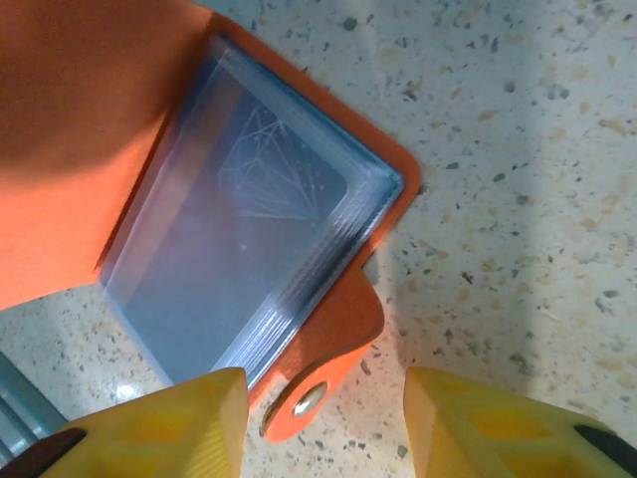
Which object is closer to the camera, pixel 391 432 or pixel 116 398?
pixel 391 432

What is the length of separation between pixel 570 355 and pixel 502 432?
2.2 centimetres

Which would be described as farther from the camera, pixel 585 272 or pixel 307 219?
pixel 307 219

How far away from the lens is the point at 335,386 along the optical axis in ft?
0.345

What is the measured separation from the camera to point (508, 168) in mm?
81

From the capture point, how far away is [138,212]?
4.90 inches

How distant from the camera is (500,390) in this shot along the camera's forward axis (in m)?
0.076

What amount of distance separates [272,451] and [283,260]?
0.065m

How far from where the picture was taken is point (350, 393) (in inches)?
4.16

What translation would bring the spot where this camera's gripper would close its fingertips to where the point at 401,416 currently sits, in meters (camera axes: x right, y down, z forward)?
(0.019, 0.010, 0.006)

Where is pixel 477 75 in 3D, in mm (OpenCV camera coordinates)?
(33, -36, 82)

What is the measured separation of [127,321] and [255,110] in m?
0.085

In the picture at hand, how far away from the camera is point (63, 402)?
192 mm

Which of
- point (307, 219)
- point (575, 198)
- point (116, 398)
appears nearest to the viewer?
point (575, 198)

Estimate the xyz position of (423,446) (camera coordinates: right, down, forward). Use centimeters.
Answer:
(2.1, 4.1, 7.8)

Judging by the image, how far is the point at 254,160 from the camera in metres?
0.103

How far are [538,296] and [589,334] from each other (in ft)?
0.037

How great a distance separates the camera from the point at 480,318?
0.284 ft

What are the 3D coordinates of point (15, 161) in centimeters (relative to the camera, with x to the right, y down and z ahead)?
(-7.0, -1.9, 8.8)

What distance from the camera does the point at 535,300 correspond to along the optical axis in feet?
0.264

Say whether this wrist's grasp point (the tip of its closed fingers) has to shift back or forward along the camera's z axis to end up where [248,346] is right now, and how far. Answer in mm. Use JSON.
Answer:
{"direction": "forward", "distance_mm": 18}

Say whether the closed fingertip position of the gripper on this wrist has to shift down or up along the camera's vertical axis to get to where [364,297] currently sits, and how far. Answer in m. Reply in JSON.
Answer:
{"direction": "up", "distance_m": 0.021}

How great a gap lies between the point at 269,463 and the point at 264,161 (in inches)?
3.71

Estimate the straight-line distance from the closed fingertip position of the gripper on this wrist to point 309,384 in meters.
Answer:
0.004

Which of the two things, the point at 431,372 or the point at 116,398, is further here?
the point at 116,398

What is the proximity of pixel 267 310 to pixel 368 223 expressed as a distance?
1.45 inches

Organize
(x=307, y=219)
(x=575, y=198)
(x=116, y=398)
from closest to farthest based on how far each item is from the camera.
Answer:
1. (x=575, y=198)
2. (x=307, y=219)
3. (x=116, y=398)
